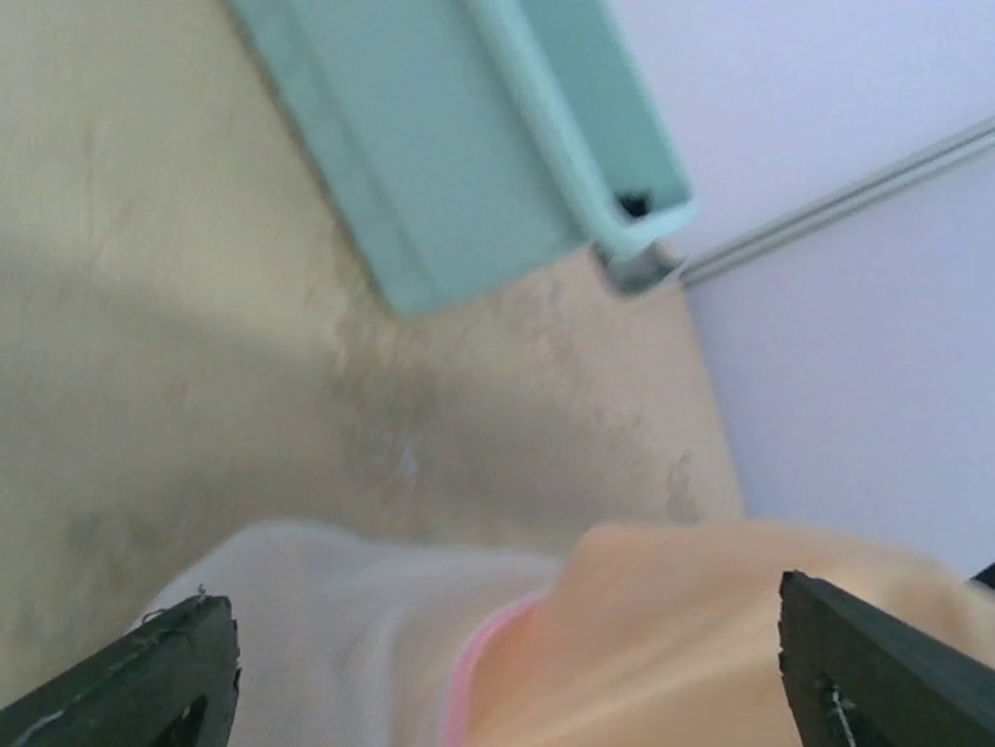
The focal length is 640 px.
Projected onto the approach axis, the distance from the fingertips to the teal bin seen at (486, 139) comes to 9.1 inches.
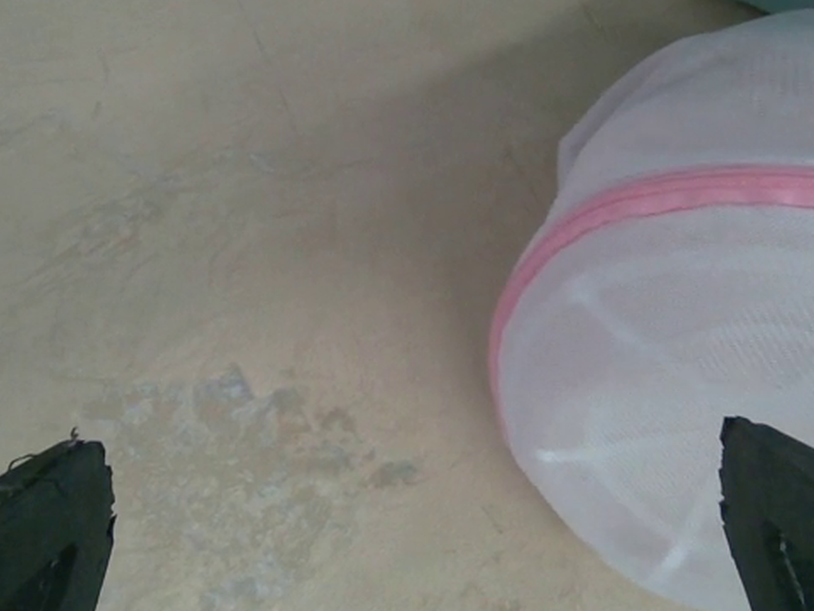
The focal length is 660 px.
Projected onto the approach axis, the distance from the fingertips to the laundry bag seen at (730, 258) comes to 2.2 inches.
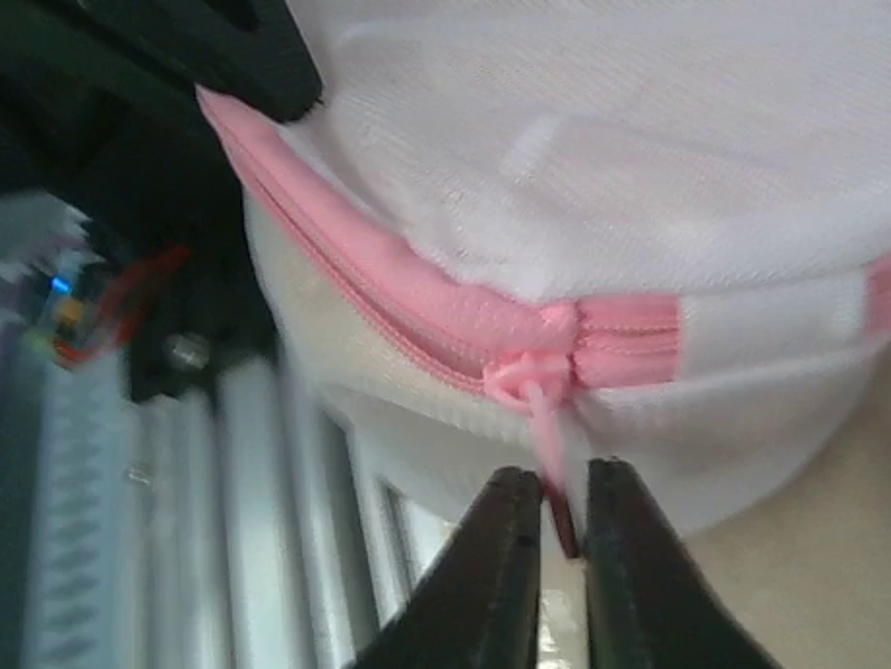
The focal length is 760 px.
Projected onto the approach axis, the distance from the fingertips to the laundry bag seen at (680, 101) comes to 2.1 inches.
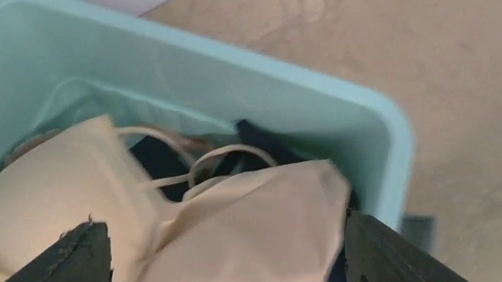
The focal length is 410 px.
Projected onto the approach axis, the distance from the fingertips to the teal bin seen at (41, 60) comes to 9.4 inches.
